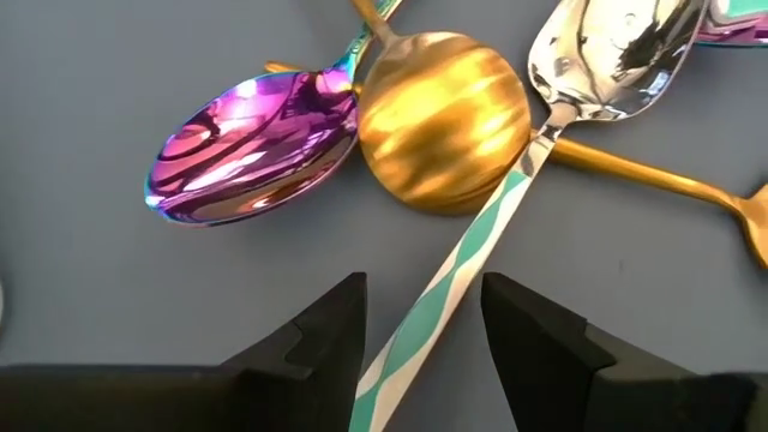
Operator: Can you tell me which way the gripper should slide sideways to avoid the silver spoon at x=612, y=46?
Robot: Left.
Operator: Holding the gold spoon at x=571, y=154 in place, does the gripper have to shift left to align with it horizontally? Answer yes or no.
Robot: No.
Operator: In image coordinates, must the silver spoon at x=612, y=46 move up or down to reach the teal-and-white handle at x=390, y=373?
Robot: Down.
